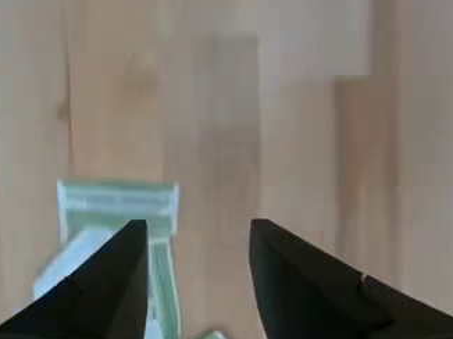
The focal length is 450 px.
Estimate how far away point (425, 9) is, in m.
0.171
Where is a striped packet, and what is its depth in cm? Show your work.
Position in the image: (102, 203)
Opposite edges: (60, 211), (177, 211)
Size in the image = 177 - 60 = 117 px
Real size ≈ 5.8 cm
Depth = focal length × real size / size in the image = 450 × 5.8 / 117 = 22.3 cm
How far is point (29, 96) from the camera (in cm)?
21.7
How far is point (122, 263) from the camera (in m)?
0.081
